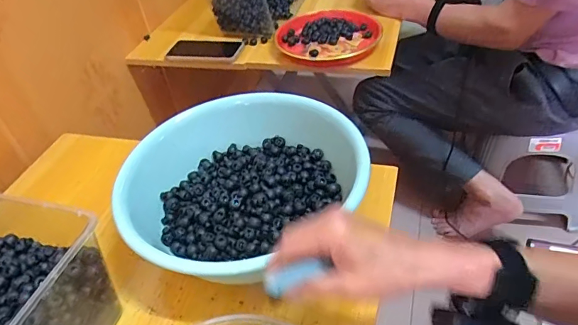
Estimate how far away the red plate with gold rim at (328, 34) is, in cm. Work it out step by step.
Endpoints: (274, 36), (381, 36)
Real span ~ 22.6 cm
Span in pixels = 381 - 274 = 107 px
Focal length ~ 430 px
Depth = focal length * real span / span in pixels = 430 * 22.6 / 107 = 90.8 cm
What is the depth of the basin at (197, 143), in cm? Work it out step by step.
Endpoints: (115, 182), (368, 182)
Real span ~ 32.6 cm
Span in pixels = 368 - 115 = 253 px
Depth = focal length * real span / span in pixels = 430 * 32.6 / 253 = 55.4 cm
